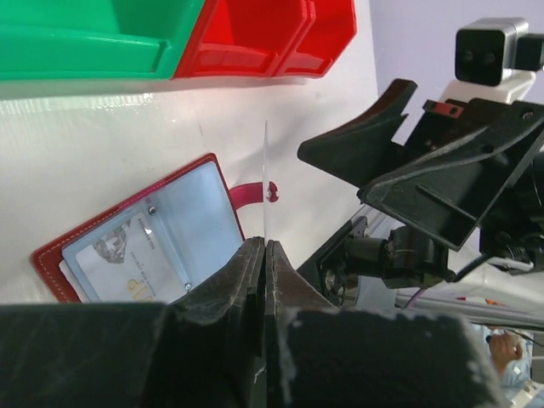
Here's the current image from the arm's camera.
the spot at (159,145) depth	25.1 centimeters
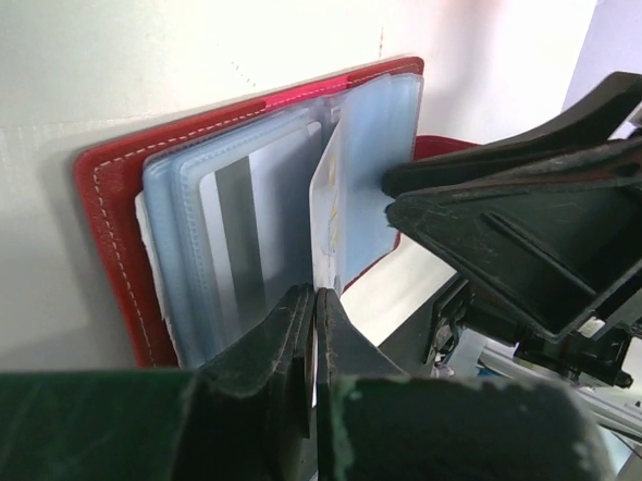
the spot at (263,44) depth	12.3 centimeters
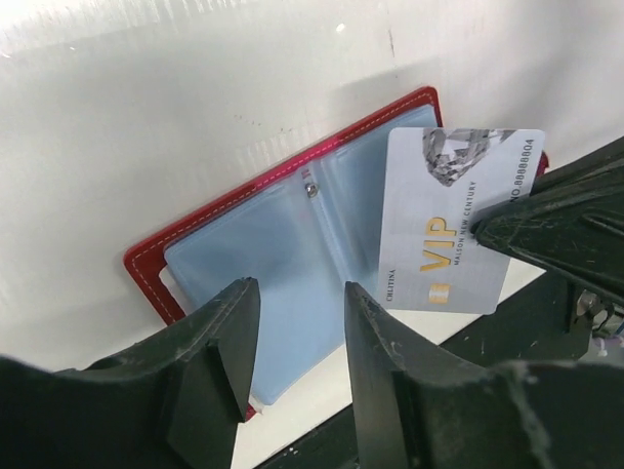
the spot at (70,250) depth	13.9 centimeters
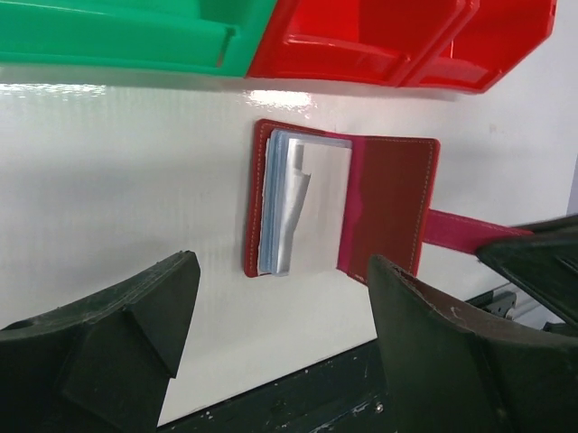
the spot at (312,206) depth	25.3 centimeters
